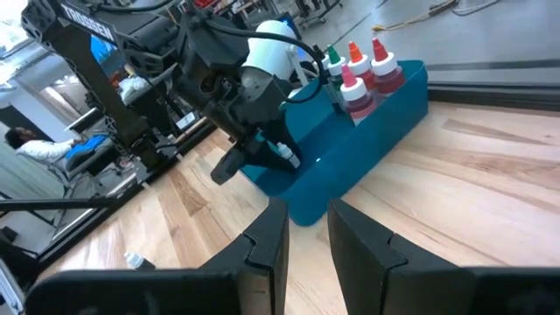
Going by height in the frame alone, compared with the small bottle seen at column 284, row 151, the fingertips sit lower.
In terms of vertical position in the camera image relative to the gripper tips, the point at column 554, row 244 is further down.
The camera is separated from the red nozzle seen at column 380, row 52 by 340 mm.
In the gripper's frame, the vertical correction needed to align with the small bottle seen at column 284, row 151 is 81 mm down.
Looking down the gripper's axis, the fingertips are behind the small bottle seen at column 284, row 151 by 302 mm.
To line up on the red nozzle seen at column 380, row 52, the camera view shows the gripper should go up.
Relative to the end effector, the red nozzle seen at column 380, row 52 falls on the right.
